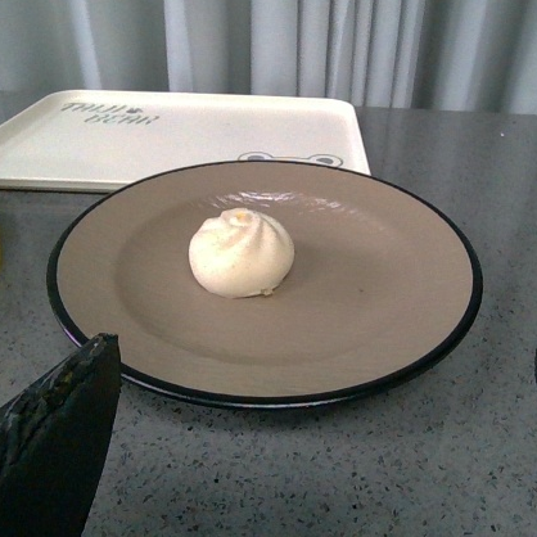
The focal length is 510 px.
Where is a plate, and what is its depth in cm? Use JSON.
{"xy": [379, 296], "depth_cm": 27.6}
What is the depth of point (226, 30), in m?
0.656
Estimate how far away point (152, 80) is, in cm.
71.5
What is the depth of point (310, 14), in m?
0.610
